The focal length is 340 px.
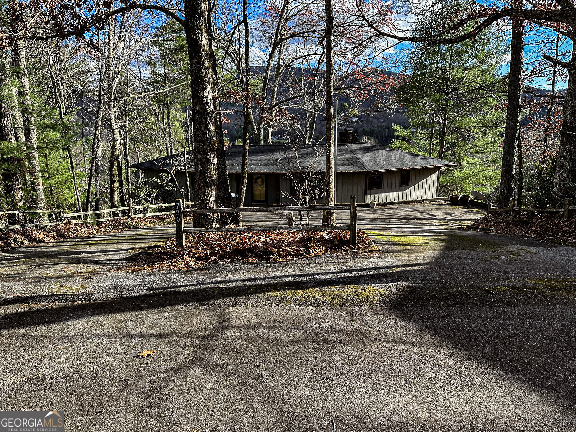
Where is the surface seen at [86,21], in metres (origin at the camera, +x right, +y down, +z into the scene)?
(-5.40, -5.21, 9.14)

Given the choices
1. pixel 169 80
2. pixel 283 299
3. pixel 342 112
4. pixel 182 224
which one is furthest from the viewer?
pixel 342 112

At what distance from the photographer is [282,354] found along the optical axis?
3873 millimetres

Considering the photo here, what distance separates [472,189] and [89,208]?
33816 mm

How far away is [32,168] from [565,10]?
19.3 meters

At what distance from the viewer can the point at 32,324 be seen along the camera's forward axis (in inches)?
188

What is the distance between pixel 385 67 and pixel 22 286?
23.1m

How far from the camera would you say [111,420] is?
2.91m

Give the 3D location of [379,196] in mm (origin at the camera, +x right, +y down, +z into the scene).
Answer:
(7160, -1510, 26750)

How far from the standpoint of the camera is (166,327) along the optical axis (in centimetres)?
457

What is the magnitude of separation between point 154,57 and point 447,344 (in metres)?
25.1

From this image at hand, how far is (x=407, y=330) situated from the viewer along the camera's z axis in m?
4.33

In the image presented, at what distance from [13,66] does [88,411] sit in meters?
16.0

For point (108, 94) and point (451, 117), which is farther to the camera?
point (451, 117)

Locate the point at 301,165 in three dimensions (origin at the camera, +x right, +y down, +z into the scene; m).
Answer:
(0.96, -3.69, 24.80)

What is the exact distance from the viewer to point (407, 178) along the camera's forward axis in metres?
27.6

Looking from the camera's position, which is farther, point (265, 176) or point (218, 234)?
point (265, 176)

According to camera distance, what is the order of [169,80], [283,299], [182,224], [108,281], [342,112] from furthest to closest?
[342,112] > [169,80] > [182,224] > [108,281] > [283,299]

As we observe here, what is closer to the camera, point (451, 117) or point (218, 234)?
point (218, 234)

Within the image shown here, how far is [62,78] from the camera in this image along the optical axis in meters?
20.5

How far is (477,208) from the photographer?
24.3 meters

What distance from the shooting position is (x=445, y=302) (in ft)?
16.7

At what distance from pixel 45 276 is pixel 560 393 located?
8443 millimetres
